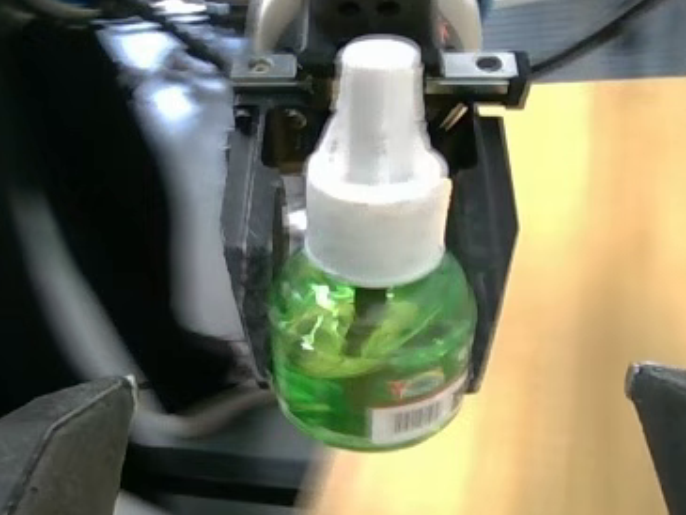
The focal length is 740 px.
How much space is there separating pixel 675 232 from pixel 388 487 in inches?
8.60

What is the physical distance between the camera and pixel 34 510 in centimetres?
6.7

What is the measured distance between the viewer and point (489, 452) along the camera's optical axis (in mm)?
292

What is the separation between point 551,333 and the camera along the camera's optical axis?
0.344 metres

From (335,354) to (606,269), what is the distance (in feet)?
0.914

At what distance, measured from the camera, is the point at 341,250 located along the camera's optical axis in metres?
0.128

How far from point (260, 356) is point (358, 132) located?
0.056m

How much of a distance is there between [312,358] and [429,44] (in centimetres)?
9.0

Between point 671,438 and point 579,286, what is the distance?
289 mm

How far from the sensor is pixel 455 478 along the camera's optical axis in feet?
0.933

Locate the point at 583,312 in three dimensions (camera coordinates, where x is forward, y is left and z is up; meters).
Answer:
(0.352, -0.115, -0.027)

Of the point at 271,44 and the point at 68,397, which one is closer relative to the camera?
the point at 68,397

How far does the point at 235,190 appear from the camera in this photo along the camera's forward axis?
16.7cm

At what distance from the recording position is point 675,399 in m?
0.091

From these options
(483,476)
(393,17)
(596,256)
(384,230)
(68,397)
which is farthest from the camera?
(596,256)

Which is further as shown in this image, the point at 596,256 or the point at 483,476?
the point at 596,256

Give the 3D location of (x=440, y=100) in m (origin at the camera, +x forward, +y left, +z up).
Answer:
(0.184, -0.024, 0.038)

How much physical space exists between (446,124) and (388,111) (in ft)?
0.251

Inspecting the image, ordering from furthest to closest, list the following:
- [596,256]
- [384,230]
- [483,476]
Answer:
[596,256], [483,476], [384,230]

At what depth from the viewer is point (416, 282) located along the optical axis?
0.133 metres

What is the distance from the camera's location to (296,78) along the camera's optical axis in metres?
0.181

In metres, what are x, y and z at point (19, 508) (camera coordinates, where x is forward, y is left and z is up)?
(0.064, 0.029, -0.023)
